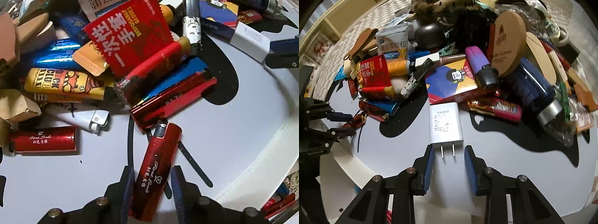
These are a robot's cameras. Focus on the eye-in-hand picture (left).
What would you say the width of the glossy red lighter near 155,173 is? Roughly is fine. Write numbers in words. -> one inch
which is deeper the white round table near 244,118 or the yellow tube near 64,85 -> the white round table
